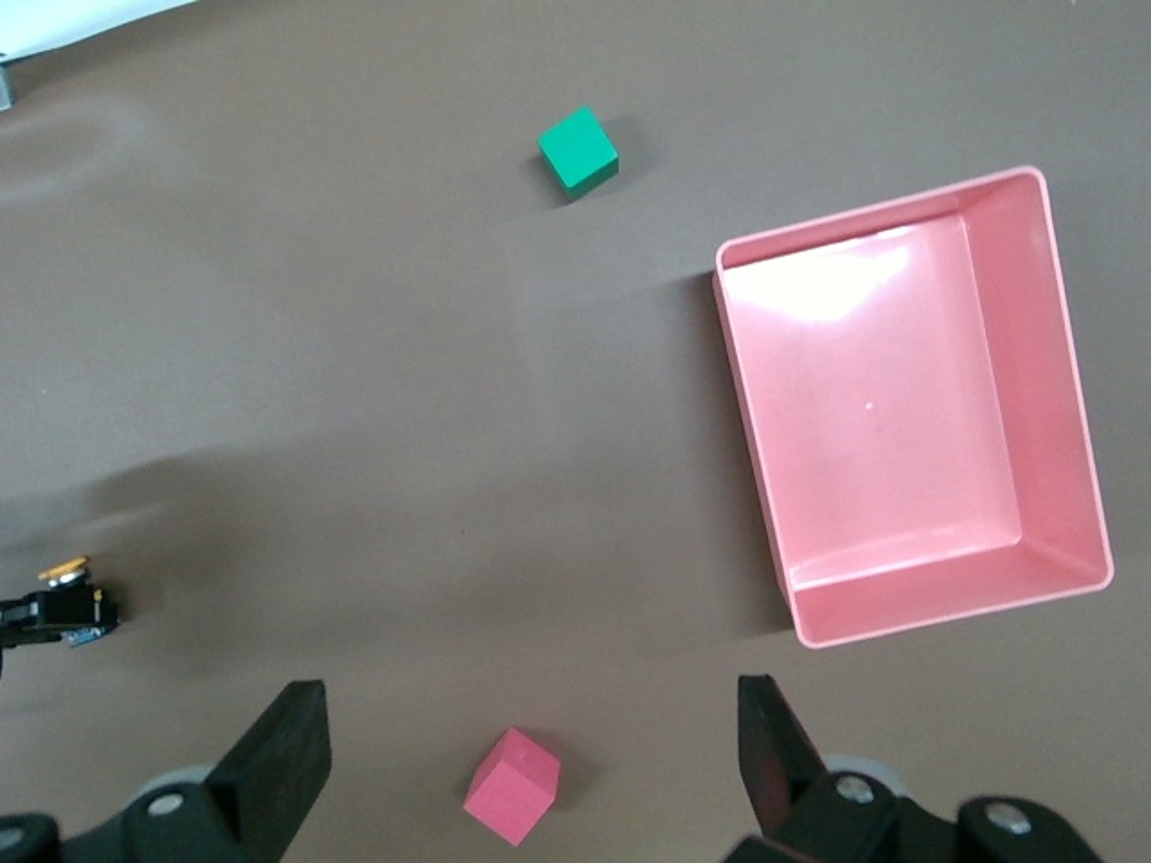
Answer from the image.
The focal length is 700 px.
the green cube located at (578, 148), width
0.052 metres.
